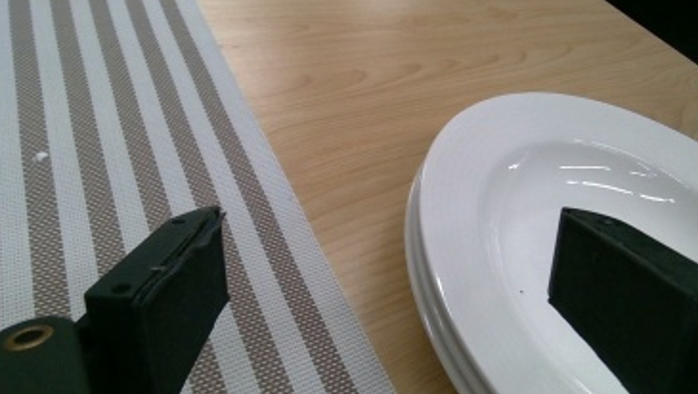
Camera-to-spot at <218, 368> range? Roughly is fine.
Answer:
157 millimeters, roughly.
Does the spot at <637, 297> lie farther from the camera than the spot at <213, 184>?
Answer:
no
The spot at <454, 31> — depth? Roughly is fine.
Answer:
Close to 371 millimeters.
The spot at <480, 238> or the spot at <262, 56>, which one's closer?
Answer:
Closer: the spot at <480, 238>
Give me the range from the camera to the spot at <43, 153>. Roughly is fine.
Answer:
The camera is 202 millimeters from the spot at <43, 153>.
